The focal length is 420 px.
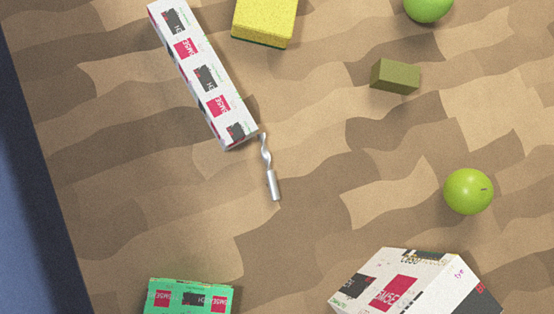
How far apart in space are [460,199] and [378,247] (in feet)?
0.38

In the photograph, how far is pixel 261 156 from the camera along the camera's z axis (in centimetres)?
52.1

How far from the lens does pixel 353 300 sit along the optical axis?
1.498ft

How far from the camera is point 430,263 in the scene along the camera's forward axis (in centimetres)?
40.1

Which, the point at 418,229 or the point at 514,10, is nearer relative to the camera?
the point at 418,229

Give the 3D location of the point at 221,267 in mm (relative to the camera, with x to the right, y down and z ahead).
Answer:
(-65, 130, 496)

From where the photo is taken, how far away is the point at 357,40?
0.58 m

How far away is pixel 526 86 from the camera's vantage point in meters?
0.62

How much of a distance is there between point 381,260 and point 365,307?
90 mm

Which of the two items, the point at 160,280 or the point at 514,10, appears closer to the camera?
the point at 160,280

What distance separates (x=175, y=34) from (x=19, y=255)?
30.3cm

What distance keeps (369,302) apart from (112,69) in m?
0.40

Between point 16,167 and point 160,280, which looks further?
point 16,167

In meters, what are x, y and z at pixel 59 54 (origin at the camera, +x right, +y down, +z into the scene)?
(-0.261, -0.123, 0.503)

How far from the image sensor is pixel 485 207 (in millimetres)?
520

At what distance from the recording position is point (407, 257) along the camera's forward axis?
0.45 meters

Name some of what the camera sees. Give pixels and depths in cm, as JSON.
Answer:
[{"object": "block", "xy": [394, 76], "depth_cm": 54.2}, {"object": "box", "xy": [202, 72], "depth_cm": 49.0}]

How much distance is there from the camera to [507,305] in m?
0.55
